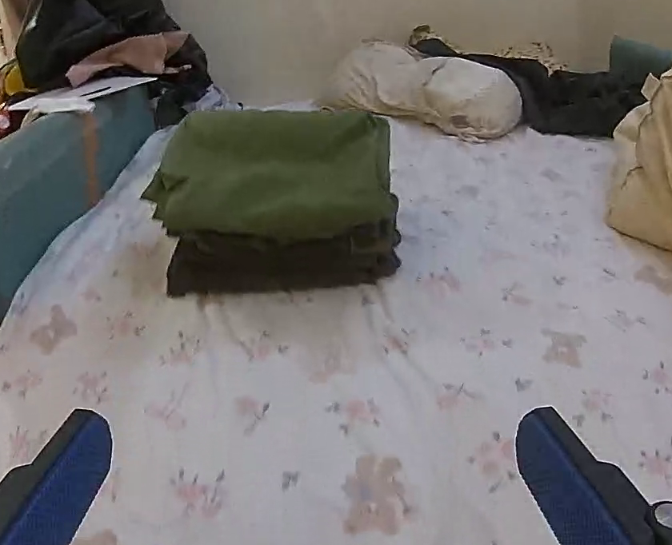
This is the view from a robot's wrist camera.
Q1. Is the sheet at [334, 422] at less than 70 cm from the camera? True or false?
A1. True.

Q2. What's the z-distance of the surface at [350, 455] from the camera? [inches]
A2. 15.9

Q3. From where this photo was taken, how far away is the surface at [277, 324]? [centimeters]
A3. 56.5

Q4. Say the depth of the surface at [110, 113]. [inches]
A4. 35.7

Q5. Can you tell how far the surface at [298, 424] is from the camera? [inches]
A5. 17.3

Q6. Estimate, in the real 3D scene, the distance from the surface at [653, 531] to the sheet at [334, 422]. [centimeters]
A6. 39.3

